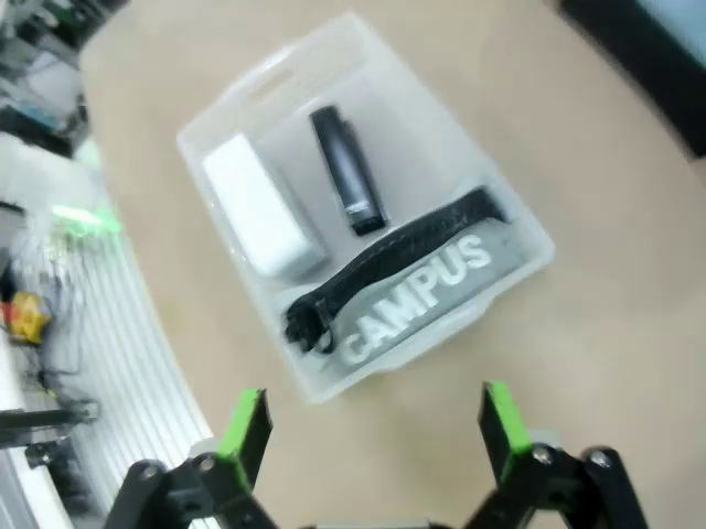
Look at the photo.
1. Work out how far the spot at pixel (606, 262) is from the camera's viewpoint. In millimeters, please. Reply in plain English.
The spot at pixel (606, 262) sits 308 mm from the camera.
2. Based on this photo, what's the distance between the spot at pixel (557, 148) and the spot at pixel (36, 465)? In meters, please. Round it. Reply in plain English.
The vector from the spot at pixel (557, 148) to the spot at pixel (36, 465) has a length of 0.99 m.
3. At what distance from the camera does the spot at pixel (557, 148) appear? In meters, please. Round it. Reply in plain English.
The z-distance from the camera to the spot at pixel (557, 148) is 0.33 m.
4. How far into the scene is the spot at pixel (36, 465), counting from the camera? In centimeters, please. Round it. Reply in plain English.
Looking through the camera, the spot at pixel (36, 465) is about 54 cm away.
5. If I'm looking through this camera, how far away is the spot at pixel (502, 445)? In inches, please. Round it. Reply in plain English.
The camera is separated from the spot at pixel (502, 445) by 4 in.
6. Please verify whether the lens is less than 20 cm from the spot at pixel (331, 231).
nope
